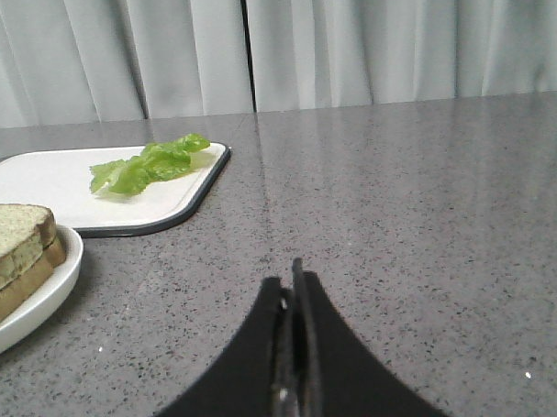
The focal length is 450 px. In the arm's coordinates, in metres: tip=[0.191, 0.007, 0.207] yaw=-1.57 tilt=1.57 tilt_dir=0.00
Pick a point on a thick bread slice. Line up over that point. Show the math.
Thick bread slice: pixel (15, 293)
Where the gripper would land: below the picture
Error right in the picture: about -0.190 m
Error up in the picture: about 0.154 m
Picture right, in the arm's axes = (cos(yaw), sin(yaw)) = (cos(-1.57), sin(-1.57)) = (0.001, -1.000)
Picture up, in the arm's axes = (-sin(yaw), cos(yaw)) = (1.000, 0.001)
Move = error right * picture right + error up * picture up = -0.190 * (0.001, -1.000) + 0.154 * (1.000, 0.001) = (0.154, 0.190) m
Target = tip + move = (0.191, 0.007) + (0.154, 0.190) = (0.345, 0.197) m
Distance to move = sqrt(0.154^2 + 0.190^2) = 0.245 m
Lined up to begin with (within 0.02 m)? 0.245 >= 0.02, so no
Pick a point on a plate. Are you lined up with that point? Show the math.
Plate: pixel (33, 312)
Where the gripper would land: below the picture
Error right in the picture: about -0.159 m
Error up in the picture: about 0.123 m
Picture right, in the arm's axes = (cos(yaw), sin(yaw)) = (cos(-1.57), sin(-1.57)) = (0.001, -1.000)
Picture up, in the arm's axes = (-sin(yaw), cos(yaw)) = (1.000, 0.001)
Move = error right * picture right + error up * picture up = -0.159 * (0.001, -1.000) + 0.123 * (1.000, 0.001) = (0.123, 0.159) m
Target = tip + move = (0.191, 0.007) + (0.123, 0.159) = (0.314, 0.166) m
Distance to move = sqrt(0.123^2 + 0.159^2) = 0.201 m
Lined up (within 0.02 m)? 0.201 >= 0.02, so no
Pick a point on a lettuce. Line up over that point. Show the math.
Lettuce: pixel (161, 162)
Where the gripper would land: below the picture
Error right in the picture: about -0.149 m
Error up in the picture: about 0.376 m
Picture right, in the arm's axes = (cos(yaw), sin(yaw)) = (cos(-1.57), sin(-1.57)) = (0.001, -1.000)
Picture up, in the arm's axes = (-sin(yaw), cos(yaw)) = (1.000, 0.001)
Move = error right * picture right + error up * picture up = -0.149 * (0.001, -1.000) + 0.376 * (1.000, 0.001) = (0.376, 0.149) m
Target = tip + move = (0.191, 0.007) + (0.376, 0.149) = (0.567, 0.156) m
Distance to move = sqrt(0.376^2 + 0.149^2) = 0.404 m
Lined up to begin with (within 0.02 m)? 0.404 >= 0.02, so no
